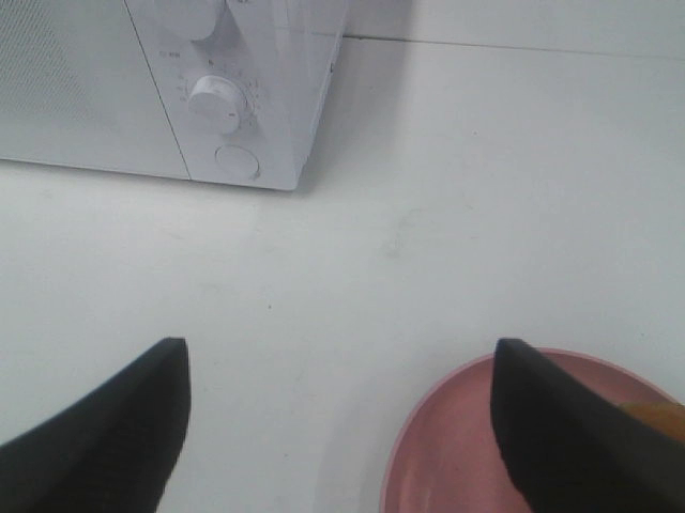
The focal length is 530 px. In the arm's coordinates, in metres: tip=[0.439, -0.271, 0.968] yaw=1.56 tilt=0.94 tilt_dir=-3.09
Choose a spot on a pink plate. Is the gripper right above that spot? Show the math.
Pink plate: pixel (445, 467)
Spot straight below the gripper: (366, 498)
Error right in the image ~ 0.046 m
Error up in the image ~ 0.015 m
Image right, in the arm's axes = (cos(yaw), sin(yaw)) = (cos(1.56), sin(1.56)) = (0.011, 1.000)
Image up, in the arm's axes = (-sin(yaw), cos(yaw)) = (-1.000, 0.011)
Move = error right * image right + error up * image up = 0.046 * (0.011, 1.000) + 0.015 * (-1.000, 0.011) = (-0.014, 0.046) m
New position = tip + move = (0.439, -0.271) + (-0.014, 0.046) = (0.425, -0.225) m
Length of the move = sqrt((-0.014)**2 + 0.046**2) = 0.048 m
Lined up (within 0.02 m)? 0.048 >= 0.02, so no
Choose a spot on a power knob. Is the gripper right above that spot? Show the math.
Power knob: pixel (217, 102)
Spot straight below the gripper: (366, 498)
Error right in the image ~ -0.090 m
Error up in the image ~ 0.228 m
Image right, in the arm's axes = (cos(yaw), sin(yaw)) = (cos(1.56), sin(1.56)) = (0.011, 1.000)
Image up, in the arm's axes = (-sin(yaw), cos(yaw)) = (-1.000, 0.011)
Move = error right * image right + error up * image up = -0.090 * (0.011, 1.000) + 0.228 * (-1.000, 0.011) = (-0.229, -0.087) m
New position = tip + move = (0.439, -0.271) + (-0.229, -0.087) = (0.210, -0.358) m
Length of the move = sqrt((-0.229)**2 + (-0.087)**2) = 0.245 m
Lined up (within 0.02 m)? 0.245 >= 0.02, so no
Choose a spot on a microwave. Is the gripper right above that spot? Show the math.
Microwave: pixel (186, 90)
Spot straight below the gripper: (366, 498)
Error right in the image ~ -0.115 m
Error up in the image ~ 0.246 m
Image right, in the arm's axes = (cos(yaw), sin(yaw)) = (cos(1.56), sin(1.56)) = (0.011, 1.000)
Image up, in the arm's axes = (-sin(yaw), cos(yaw)) = (-1.000, 0.011)
Move = error right * image right + error up * image up = -0.115 * (0.011, 1.000) + 0.246 * (-1.000, 0.011) = (-0.247, -0.112) m
New position = tip + move = (0.439, -0.271) + (-0.247, -0.112) = (0.192, -0.383) m
Length of the move = sqrt((-0.247)**2 + (-0.112)**2) = 0.271 m
Lined up (within 0.02 m)? 0.271 >= 0.02, so no
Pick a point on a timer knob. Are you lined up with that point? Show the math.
Timer knob: pixel (191, 20)
Spot straight below the gripper: (366, 498)
Error right in the image ~ -0.092 m
Error up in the image ~ 0.235 m
Image right, in the arm's axes = (cos(yaw), sin(yaw)) = (cos(1.56), sin(1.56)) = (0.011, 1.000)
Image up, in the arm's axes = (-sin(yaw), cos(yaw)) = (-1.000, 0.011)
Move = error right * image right + error up * image up = -0.092 * (0.011, 1.000) + 0.235 * (-1.000, 0.011) = (-0.236, -0.089) m
New position = tip + move = (0.439, -0.271) + (-0.236, -0.089) = (0.203, -0.360) m
Length of the move = sqrt((-0.236)**2 + (-0.089)**2) = 0.252 m
Lined up (within 0.02 m)? 0.252 >= 0.02, so no
